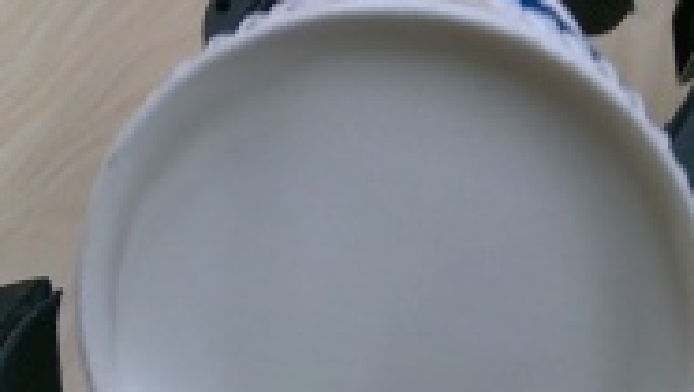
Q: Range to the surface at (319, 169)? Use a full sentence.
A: Relative to the camera, the surface at (319, 169) sits at a depth of 7.5 centimetres.
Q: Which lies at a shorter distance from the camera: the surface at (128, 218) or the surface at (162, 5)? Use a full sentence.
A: Looking at the surface at (128, 218) and the surface at (162, 5), the camera sits closer to the surface at (128, 218).
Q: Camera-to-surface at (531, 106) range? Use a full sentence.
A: In this image, the depth of the surface at (531, 106) is roughly 7.3 centimetres.
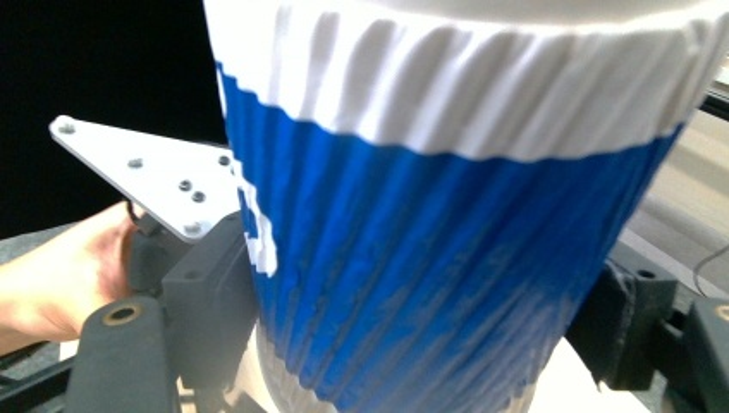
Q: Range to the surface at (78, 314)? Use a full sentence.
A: Relative to the camera, the surface at (78, 314) sits at a depth of 17.9 centimetres.
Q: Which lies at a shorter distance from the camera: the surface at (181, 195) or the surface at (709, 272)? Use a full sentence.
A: Looking at the surface at (181, 195) and the surface at (709, 272), the camera sits closer to the surface at (181, 195).
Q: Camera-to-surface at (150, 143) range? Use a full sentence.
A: In this image, the depth of the surface at (150, 143) is roughly 15.9 centimetres.
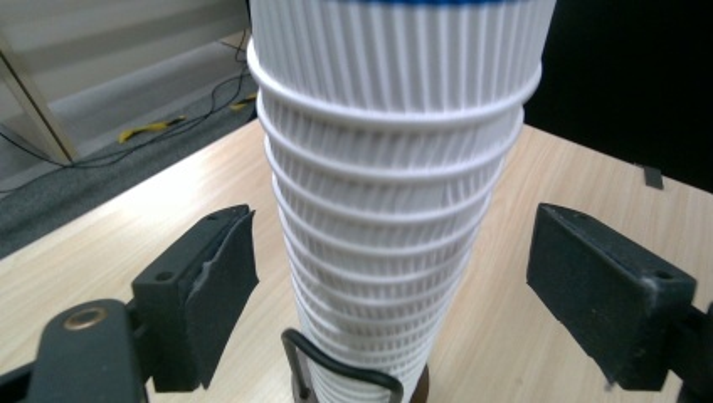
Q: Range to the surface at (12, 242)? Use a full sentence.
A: Relative to the camera, the surface at (12, 242) sits at a depth of 115.7 centimetres.
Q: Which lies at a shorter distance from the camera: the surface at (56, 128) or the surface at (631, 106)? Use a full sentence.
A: Looking at the surface at (56, 128) and the surface at (631, 106), the camera sits closer to the surface at (631, 106).
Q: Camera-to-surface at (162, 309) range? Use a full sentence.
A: In this image, the depth of the surface at (162, 309) is roughly 6.6 centimetres.
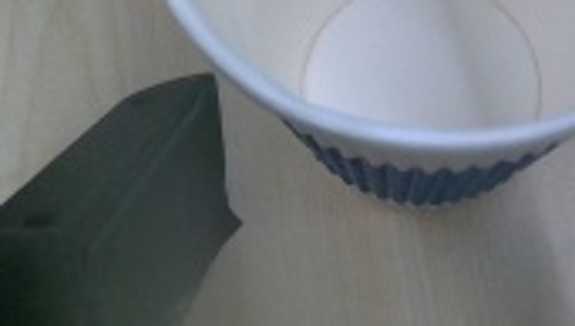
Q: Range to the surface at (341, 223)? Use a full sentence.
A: Relative to the camera, the surface at (341, 223) sits at a depth of 16.8 centimetres.
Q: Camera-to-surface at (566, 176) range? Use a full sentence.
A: In this image, the depth of the surface at (566, 176) is roughly 16.4 centimetres.
